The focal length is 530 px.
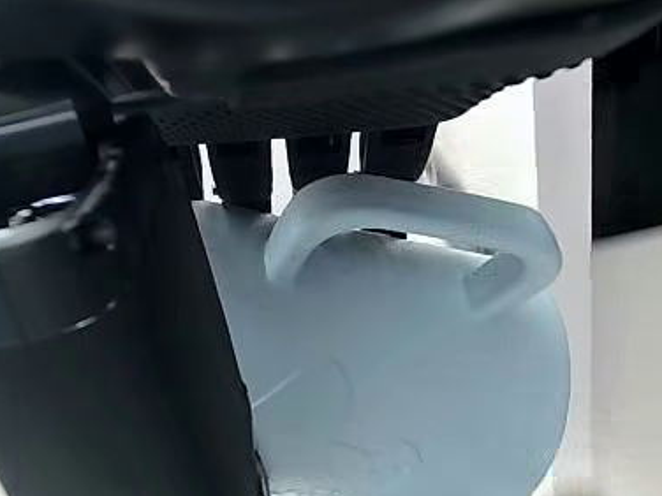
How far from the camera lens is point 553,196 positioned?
452 mm

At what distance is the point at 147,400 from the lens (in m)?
0.064

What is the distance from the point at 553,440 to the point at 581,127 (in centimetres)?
35.1

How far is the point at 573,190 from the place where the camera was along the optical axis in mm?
451

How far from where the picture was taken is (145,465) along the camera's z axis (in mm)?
66

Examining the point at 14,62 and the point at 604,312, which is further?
the point at 604,312

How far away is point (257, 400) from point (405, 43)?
7.7 cm

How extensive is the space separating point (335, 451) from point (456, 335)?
36 mm

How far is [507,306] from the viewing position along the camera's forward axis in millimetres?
120

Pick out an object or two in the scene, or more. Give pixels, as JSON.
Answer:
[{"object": "handle", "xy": [412, 220]}]

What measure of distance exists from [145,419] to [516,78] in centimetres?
6.1

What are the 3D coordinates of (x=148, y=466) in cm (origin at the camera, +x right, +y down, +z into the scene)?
(-2.4, 2.9, 6.7)

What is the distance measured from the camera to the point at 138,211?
60 millimetres

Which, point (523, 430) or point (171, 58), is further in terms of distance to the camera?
point (523, 430)

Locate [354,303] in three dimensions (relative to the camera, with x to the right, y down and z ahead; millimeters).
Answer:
(4, 12, 111)

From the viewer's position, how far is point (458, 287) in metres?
0.116

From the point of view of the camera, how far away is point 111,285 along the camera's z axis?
0.189 ft

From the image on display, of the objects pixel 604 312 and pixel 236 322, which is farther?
pixel 604 312
